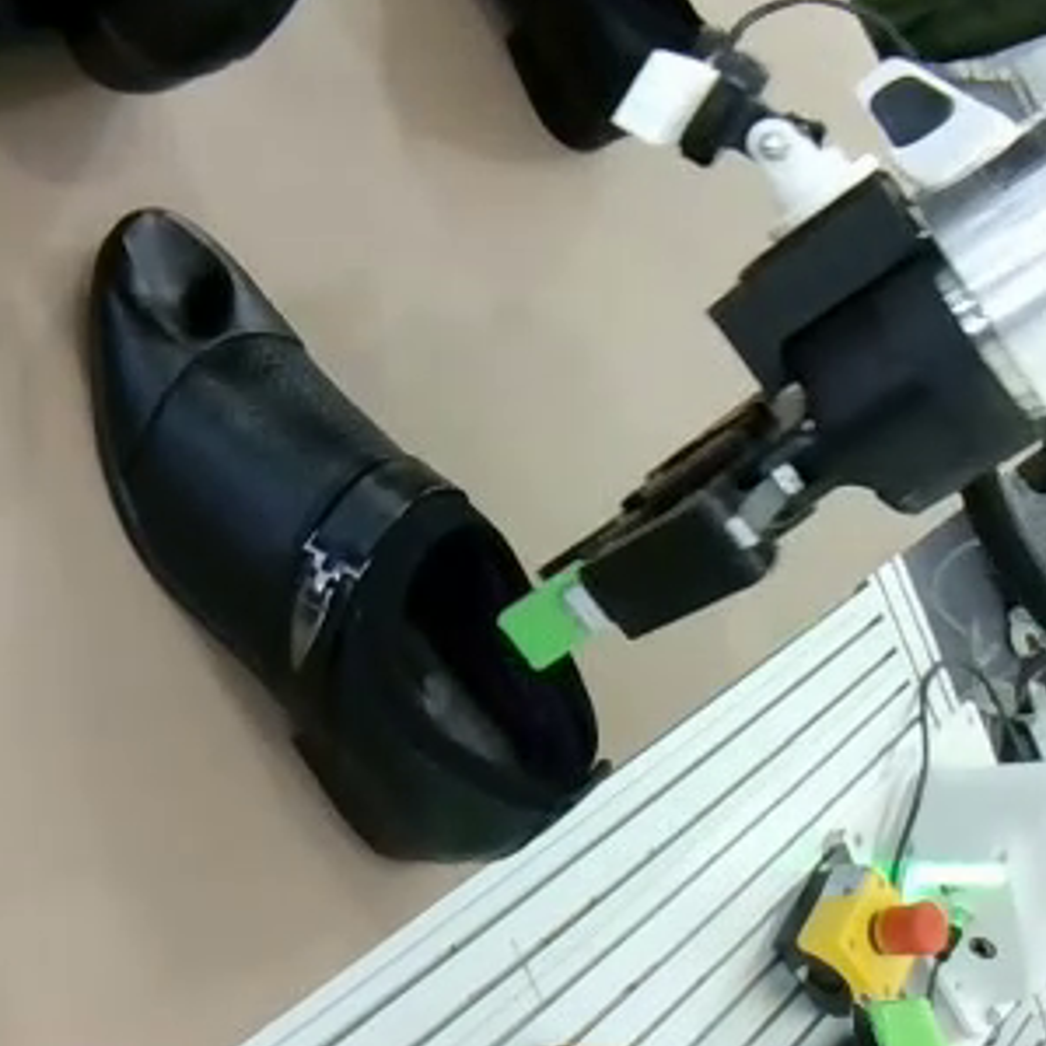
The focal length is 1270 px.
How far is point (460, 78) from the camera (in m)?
0.601
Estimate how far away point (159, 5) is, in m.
0.351
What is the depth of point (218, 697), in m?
0.465
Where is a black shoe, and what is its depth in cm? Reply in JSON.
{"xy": [285, 529], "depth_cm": 42.0}
